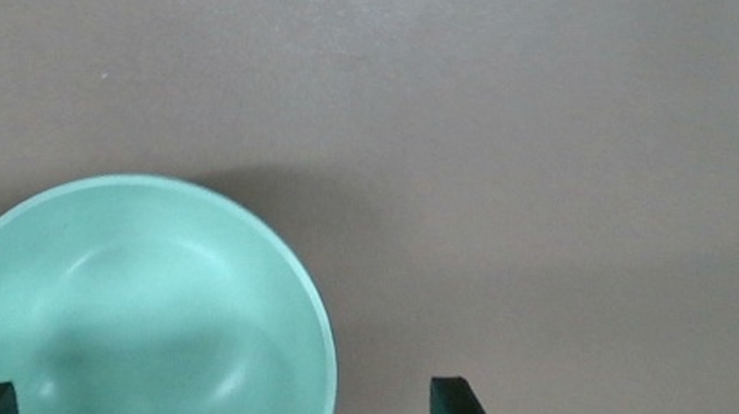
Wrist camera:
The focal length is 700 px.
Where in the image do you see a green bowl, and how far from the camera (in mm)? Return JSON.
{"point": [127, 362], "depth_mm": 270}
